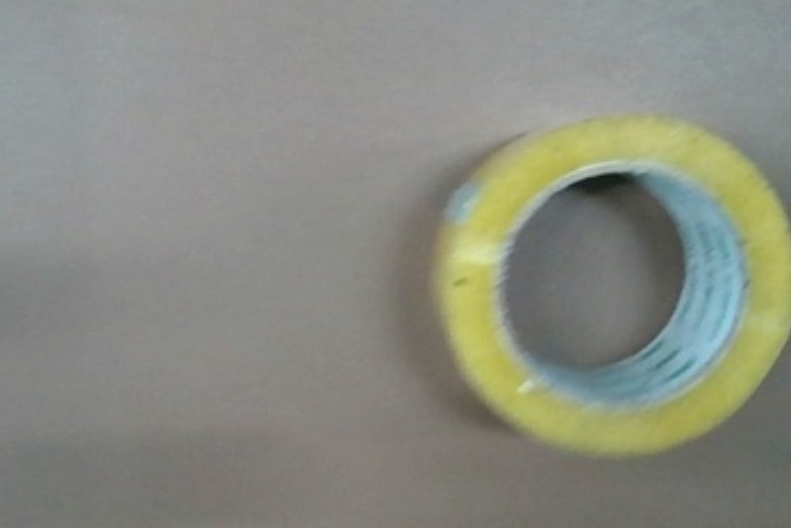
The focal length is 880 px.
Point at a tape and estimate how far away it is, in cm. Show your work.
Pixel: (662, 397)
Endpoints: (577, 126), (662, 449)
Apparent size = √((662 − 577)² + (449 − 126)²) = 334 px
Actual size ≈ 10.8 cm
Distance = focal length × actual size ÷ apparent size = 880 × 10.8 ÷ 334 = 28.5 cm
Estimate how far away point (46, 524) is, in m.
0.354
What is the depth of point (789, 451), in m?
0.332
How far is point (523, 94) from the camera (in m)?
0.319
